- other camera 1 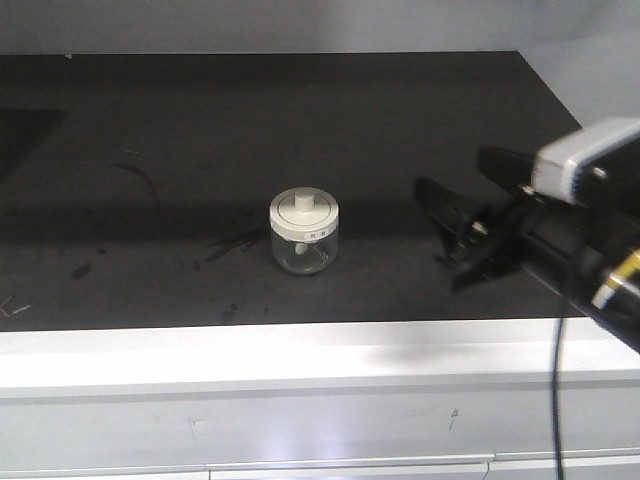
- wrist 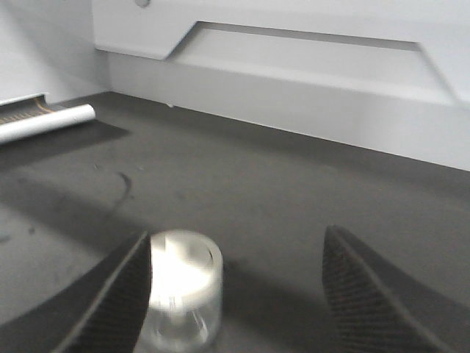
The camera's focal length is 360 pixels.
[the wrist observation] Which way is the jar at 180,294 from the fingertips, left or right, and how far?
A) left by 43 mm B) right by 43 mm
A
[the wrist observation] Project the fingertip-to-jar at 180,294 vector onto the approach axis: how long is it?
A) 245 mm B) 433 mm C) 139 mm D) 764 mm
C
